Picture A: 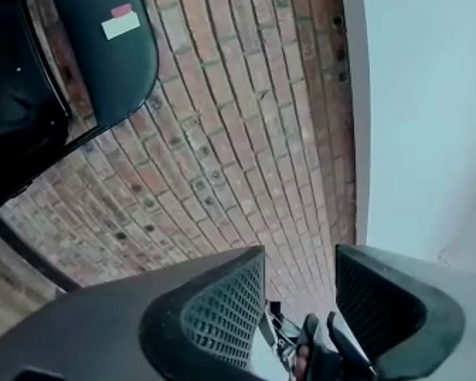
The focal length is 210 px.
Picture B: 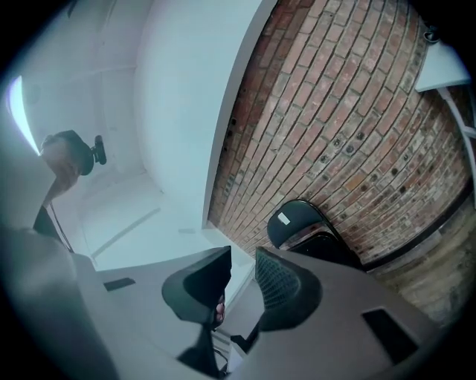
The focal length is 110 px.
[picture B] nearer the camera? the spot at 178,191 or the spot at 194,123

the spot at 194,123

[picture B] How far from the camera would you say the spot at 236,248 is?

130.0 cm

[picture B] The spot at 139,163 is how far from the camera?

159.2 cm

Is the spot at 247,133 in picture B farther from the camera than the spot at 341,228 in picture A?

no

